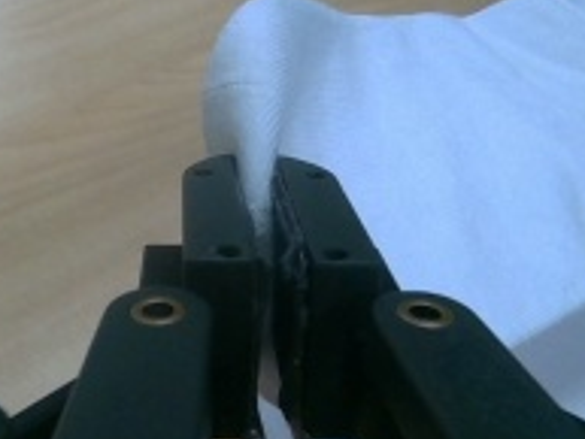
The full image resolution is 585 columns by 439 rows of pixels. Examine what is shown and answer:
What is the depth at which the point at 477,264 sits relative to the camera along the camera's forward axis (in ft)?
0.492

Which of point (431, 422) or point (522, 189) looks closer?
point (431, 422)

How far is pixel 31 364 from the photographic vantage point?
0.169 meters

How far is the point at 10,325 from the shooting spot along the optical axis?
17.4 centimetres

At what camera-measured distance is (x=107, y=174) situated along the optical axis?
0.213 metres

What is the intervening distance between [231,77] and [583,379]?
0.489ft

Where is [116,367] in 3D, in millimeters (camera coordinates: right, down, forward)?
(-18, 15, 65)

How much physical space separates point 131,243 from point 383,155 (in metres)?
0.084

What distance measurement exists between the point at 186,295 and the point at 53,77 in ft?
0.596

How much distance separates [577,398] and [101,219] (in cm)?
15.2

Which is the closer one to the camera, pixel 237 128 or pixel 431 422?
pixel 431 422

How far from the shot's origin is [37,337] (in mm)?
174

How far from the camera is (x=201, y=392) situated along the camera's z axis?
6.4cm

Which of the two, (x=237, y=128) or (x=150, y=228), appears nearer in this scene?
(x=237, y=128)

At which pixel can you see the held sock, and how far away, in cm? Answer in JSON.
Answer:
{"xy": [534, 152], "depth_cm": 17.4}

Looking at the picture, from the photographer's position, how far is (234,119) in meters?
0.120

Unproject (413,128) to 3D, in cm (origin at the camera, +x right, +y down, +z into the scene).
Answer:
(2.9, -2.2, 16.8)

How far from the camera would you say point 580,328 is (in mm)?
219
